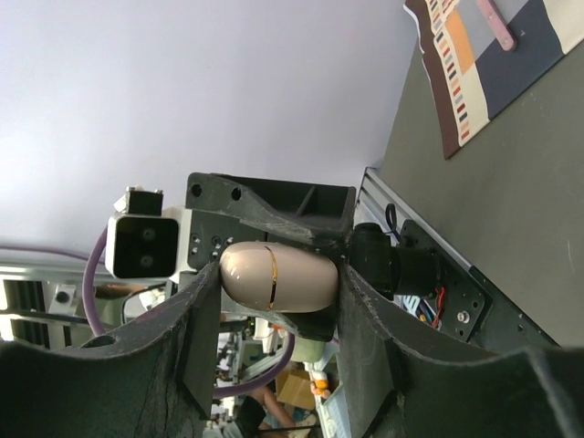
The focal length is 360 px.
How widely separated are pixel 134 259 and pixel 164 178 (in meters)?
0.468

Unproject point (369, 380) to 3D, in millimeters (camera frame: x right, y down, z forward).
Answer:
(18, 37, 83)

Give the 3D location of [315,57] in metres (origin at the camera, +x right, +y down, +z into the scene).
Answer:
(0.040, -0.285, 0.615)

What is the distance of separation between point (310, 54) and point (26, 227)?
2.019ft

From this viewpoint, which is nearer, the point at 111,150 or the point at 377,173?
the point at 111,150

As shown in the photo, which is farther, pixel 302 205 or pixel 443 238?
pixel 443 238

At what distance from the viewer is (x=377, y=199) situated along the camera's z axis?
0.669 meters

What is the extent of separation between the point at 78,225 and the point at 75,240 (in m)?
0.034

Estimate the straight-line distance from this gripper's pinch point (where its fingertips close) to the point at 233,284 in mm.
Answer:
26

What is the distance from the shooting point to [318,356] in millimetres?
854

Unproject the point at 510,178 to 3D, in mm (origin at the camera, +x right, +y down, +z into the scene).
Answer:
(225, -45, 365)

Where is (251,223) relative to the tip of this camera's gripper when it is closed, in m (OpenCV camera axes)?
(-0.017, -0.020, 0.032)

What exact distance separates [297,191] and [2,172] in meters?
0.656

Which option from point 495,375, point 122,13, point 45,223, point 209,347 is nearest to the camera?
point 495,375

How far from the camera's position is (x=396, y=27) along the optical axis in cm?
61.3

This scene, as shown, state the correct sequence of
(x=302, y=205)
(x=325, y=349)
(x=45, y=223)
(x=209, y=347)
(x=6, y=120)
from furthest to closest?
(x=325, y=349) → (x=45, y=223) → (x=6, y=120) → (x=302, y=205) → (x=209, y=347)

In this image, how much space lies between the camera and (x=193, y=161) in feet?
2.180

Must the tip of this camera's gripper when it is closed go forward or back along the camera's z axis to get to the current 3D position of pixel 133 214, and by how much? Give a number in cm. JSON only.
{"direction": "forward", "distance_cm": 8.3}

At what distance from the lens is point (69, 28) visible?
1.766 ft

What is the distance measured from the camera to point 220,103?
2.051 ft

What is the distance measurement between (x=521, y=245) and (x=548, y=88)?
0.490ft

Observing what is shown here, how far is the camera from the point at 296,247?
0.142 meters

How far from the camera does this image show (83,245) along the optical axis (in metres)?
0.703

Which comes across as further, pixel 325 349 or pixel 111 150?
pixel 325 349

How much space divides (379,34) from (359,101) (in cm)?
11.6

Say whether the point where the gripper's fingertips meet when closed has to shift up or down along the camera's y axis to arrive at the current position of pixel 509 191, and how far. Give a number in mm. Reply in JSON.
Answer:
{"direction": "up", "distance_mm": 52}

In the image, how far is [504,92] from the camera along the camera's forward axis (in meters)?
0.381
